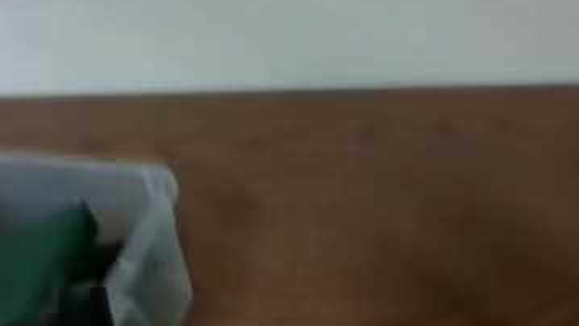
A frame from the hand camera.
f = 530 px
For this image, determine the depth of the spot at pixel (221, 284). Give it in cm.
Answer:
The depth is 49.9 cm.
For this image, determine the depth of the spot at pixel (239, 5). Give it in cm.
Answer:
The depth is 64.1 cm.
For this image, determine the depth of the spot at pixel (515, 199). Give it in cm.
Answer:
The depth is 50.7 cm.
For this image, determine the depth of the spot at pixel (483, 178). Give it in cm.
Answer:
The depth is 53.4 cm.
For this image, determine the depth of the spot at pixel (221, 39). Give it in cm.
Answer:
The depth is 68.2 cm.
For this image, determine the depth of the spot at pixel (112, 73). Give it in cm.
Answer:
The depth is 75.5 cm.
